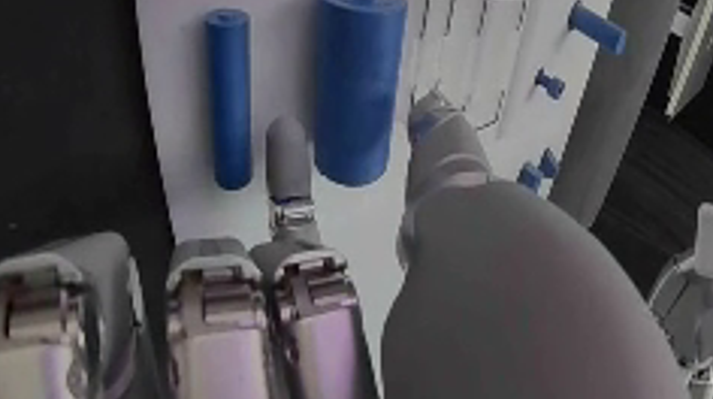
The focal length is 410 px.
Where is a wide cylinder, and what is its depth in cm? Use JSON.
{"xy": [361, 74], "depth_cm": 13.9}
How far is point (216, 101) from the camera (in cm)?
12.2
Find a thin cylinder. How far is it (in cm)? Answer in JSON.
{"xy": [228, 95], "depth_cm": 12.1}
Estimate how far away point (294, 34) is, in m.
0.145
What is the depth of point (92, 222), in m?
0.119
